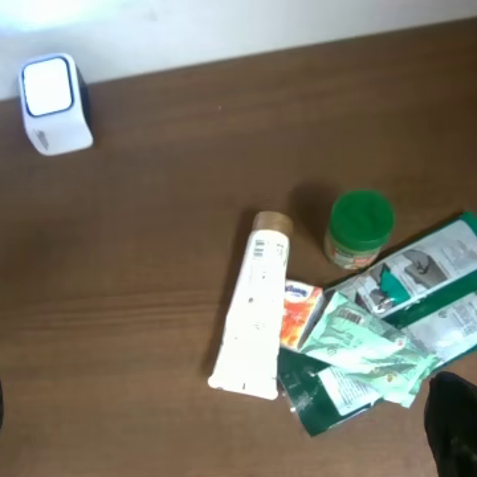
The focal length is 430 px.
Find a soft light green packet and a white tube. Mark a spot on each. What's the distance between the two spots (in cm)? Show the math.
Soft light green packet: pixel (355, 342), depth ≈ 44.9 cm
White tube: pixel (247, 363), depth ≈ 46.7 cm
Difference across the image ≈ 11.5 cm
Depth difference = 46.7 - 44.9 = 1.8 cm
Total distance = sqrt(difference across the image^2 + depth difference^2) = sqrt(11.5^2 + 1.8^2) = 11.6 cm
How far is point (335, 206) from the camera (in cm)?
47.0
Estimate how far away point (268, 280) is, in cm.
48.7
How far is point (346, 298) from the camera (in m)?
0.480
